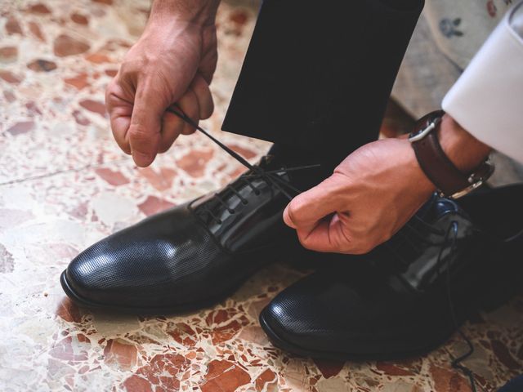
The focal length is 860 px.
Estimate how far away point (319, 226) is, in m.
0.74
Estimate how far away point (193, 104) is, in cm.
81.3
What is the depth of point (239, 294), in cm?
84.6
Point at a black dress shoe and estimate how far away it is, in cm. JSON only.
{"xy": [188, 249], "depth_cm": 79.5}
